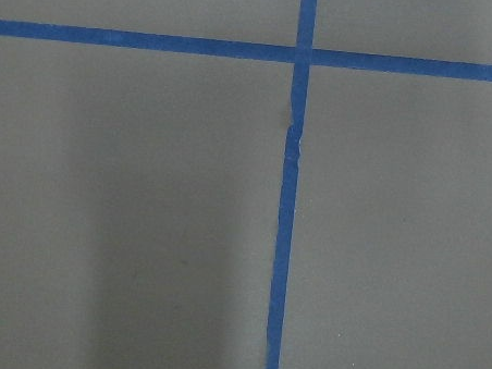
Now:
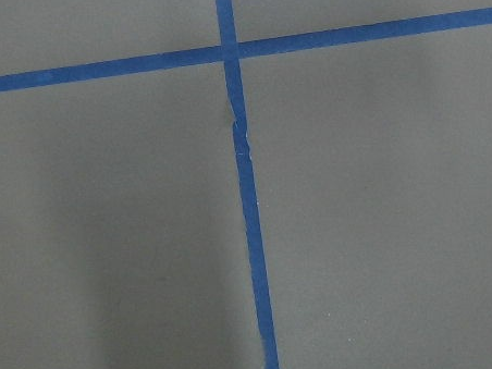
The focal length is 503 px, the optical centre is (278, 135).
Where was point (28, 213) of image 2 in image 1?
[67, 167]
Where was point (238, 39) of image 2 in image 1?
[314, 45]
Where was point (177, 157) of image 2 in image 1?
[226, 146]
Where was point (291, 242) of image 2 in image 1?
[318, 255]
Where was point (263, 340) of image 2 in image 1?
[268, 345]
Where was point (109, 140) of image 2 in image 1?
[163, 115]
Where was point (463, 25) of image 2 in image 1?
out of view
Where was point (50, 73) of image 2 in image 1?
[121, 35]
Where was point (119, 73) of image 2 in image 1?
[188, 51]
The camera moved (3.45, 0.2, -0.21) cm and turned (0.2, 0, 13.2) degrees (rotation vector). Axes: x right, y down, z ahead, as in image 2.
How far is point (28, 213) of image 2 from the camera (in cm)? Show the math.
Match in image 1: (67, 167)
Lens distortion: small
Corrected for the turn = (67, 167) rotated by (-0.2, 0, -13.2) degrees = (80, 216)
Parallax in x = 80 - 28 = 52 px
Pixels from centre = 80 - 278 = -198 px
Depth = (focal length · move right - pixels from centre · move ahead) / parallax = (503 · 3.45 - (-198) · (-0.21)) / 52 = (1735.35 - 41.58) / 52 = 1693.77 / 52 = 32.6 cm
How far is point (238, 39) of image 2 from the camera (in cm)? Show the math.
Match in image 1: (314, 45)
Lens distortion: small
Corrected for the turn = (314, 45) rotated by (-0.2, 0, -13.2) degrees = (293, 41)
Parallax in x = 293 - 238 = 55 px
Pixels from centre = 293 - 278 = 15 px
Depth = (focal length · move right - pixels from centre · move ahead) / parallax = (503 · 3.45 - 15 · (-0.21)) / 55 = (1735.35 - (-3.15)) / 55 = 1738.5 / 55 = 31.6 cm
